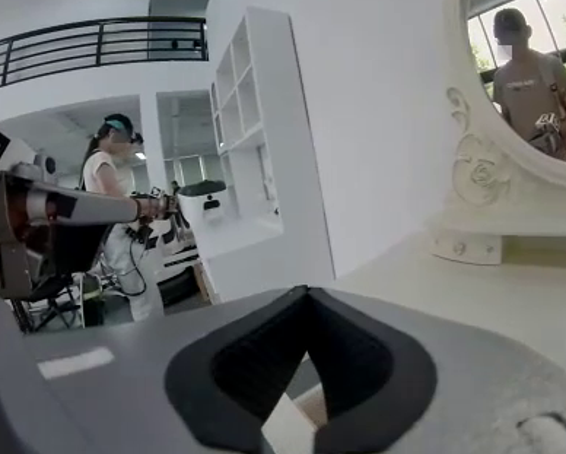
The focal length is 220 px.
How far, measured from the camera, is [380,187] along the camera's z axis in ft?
2.41

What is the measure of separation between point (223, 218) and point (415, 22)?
5.484 feet

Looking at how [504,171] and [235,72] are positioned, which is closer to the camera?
[504,171]

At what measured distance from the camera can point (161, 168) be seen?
246.1cm

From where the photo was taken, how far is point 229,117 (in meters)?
1.42

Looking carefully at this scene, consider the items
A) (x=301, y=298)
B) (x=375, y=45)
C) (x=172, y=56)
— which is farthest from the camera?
(x=172, y=56)

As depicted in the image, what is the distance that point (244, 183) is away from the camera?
1566mm

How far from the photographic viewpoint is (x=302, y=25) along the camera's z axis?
0.78 m

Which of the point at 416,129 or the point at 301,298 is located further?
the point at 416,129

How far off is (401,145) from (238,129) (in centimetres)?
118.8

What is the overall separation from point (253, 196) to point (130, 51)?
271.4cm

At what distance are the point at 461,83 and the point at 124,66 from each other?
10.847 feet

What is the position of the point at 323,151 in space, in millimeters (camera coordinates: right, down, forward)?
(183, -347, 957)

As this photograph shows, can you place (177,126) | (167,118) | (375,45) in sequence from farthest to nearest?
(177,126) > (167,118) > (375,45)

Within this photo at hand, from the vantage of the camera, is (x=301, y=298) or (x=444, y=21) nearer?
(x=301, y=298)

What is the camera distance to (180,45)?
232.5cm

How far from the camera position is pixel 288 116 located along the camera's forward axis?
93.0cm

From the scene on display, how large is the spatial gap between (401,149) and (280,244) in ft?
2.09

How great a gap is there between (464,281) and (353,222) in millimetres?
578

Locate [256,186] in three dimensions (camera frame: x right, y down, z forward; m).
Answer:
(-0.203, -0.297, 1.605)

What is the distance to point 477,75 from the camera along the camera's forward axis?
1.008ft

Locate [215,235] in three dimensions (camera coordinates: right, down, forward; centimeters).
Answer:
(-38.0, 5.5, 123.7)

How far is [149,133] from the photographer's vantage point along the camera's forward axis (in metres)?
2.31
